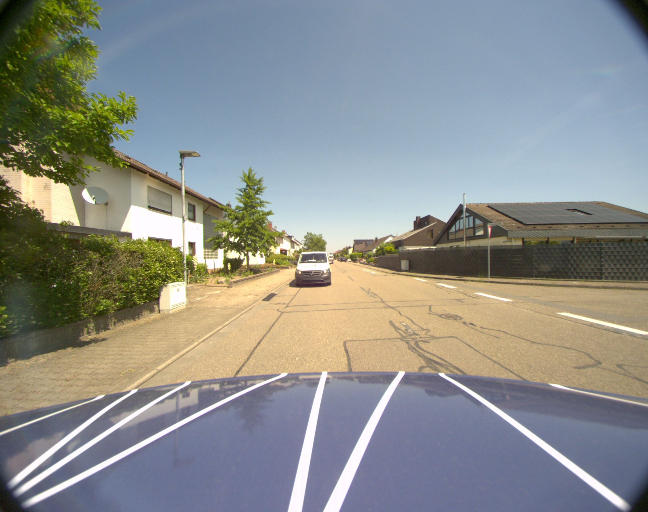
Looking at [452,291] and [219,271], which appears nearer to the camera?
[452,291]

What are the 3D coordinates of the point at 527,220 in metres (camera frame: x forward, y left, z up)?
(19.14, -17.03, 3.23)

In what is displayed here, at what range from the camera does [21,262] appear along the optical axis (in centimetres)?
342

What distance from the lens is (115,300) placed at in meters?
4.80

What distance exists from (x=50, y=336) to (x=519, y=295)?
12737mm

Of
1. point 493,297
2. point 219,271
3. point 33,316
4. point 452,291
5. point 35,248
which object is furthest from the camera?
point 219,271

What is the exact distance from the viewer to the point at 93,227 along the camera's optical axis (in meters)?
11.2

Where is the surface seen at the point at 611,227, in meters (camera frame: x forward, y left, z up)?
(17.96, -22.56, 2.48)

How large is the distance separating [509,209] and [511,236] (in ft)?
18.7

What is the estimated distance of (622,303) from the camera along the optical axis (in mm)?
7014

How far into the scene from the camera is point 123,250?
222 inches

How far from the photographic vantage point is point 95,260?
447 centimetres

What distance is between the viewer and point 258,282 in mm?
14978

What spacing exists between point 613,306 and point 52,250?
13.6 meters

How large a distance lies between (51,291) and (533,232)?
24.8 metres

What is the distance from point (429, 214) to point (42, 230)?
40.4 meters

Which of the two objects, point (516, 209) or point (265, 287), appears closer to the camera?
point (265, 287)

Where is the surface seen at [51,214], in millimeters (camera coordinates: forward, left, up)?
(9836, 11828, 1893)

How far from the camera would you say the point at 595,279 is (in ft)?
36.2

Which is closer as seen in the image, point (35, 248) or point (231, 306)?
point (35, 248)

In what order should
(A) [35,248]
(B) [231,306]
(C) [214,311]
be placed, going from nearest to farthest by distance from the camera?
(A) [35,248], (C) [214,311], (B) [231,306]

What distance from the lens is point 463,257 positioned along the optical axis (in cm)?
1463

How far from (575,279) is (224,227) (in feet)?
70.8
